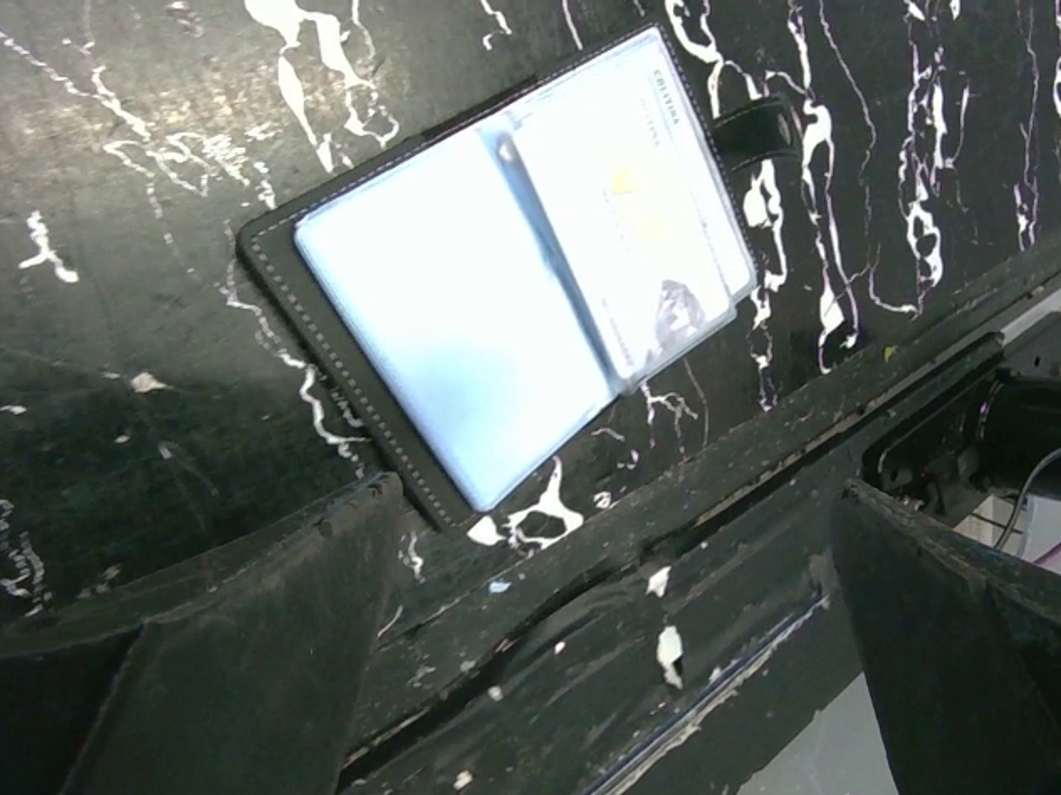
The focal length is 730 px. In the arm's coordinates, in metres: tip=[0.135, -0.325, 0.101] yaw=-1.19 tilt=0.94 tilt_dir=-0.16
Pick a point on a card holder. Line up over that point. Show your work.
Card holder: pixel (511, 267)
Spot straight below the gripper: (458, 444)
Gap right in the image ≈ 0.018 m
Gap up in the image ≈ 0.052 m
Image right, in the arm's axes = (cos(yaw), sin(yaw)) = (cos(-1.19), sin(-1.19)) = (0.372, -0.928)
Image up, in the arm's axes = (-sin(yaw), cos(yaw)) = (0.928, 0.372)
Move = gap right × image right + gap up × image up = 0.018 × (0.372, -0.928) + 0.052 × (0.928, 0.372) = (0.055, 0.003) m
New position = tip + move = (0.135, -0.325) + (0.055, 0.003) = (0.190, -0.322) m
Distance to move = √(0.055² + 0.003²) = 0.055 m
Lined up already (within 0.02 m)? 0.055 ≥ 0.02, so no
